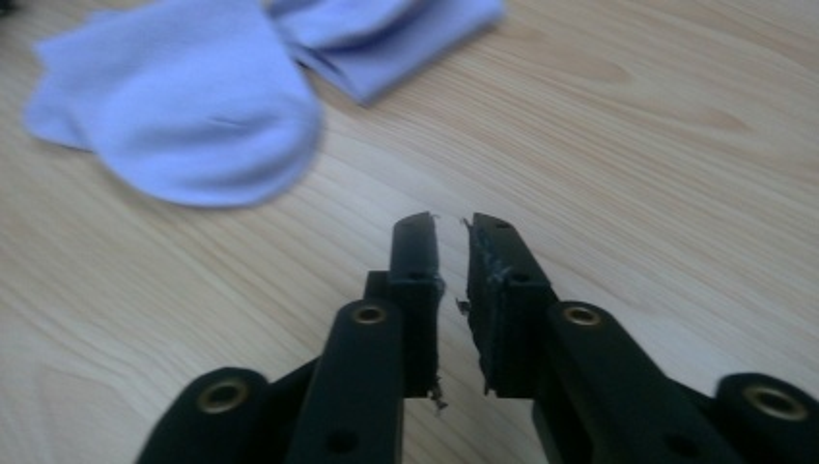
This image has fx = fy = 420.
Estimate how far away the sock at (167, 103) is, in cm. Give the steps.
Real size ~ 11.6 cm
Endpoints: (29, 103), (317, 103)
Size in the image = 317 - 29 = 288 px
Depth = focal length * real size / size in the image = 420 * 11.6 / 288 = 16.9 cm
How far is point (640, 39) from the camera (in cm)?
19.3
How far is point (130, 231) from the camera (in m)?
0.152
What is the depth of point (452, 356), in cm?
13.1
